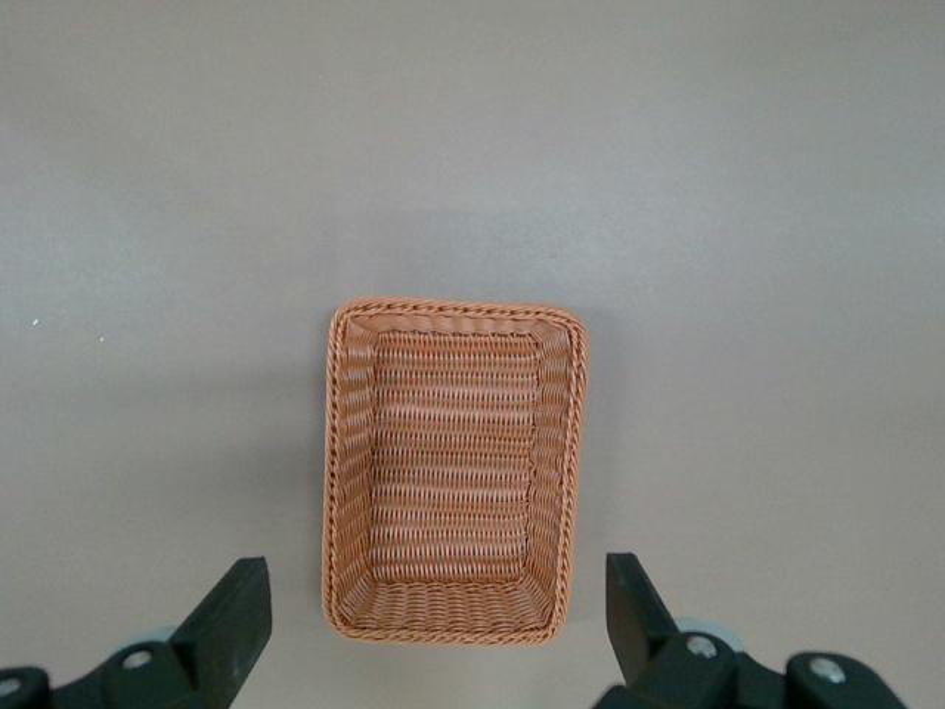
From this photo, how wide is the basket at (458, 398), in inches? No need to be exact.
9 inches

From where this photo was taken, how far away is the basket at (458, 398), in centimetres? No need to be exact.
59 centimetres

